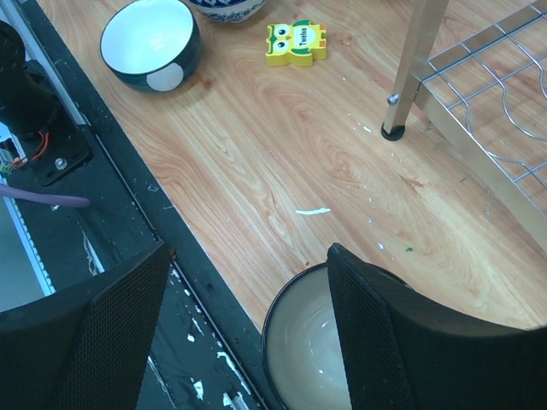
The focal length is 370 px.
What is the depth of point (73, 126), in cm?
44.6
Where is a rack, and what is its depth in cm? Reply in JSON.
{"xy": [520, 93], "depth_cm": 36.8}
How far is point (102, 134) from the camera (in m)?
0.450
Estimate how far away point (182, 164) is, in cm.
41.1
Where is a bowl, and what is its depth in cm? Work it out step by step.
Location: (150, 46)
Edges: (100, 46), (201, 46)
Size in the image = 201 - 100 = 101 px
True size ~ 11.4 cm
Depth = focal length * true size / size in the image = 370 * 11.4 / 101 = 41.8 cm
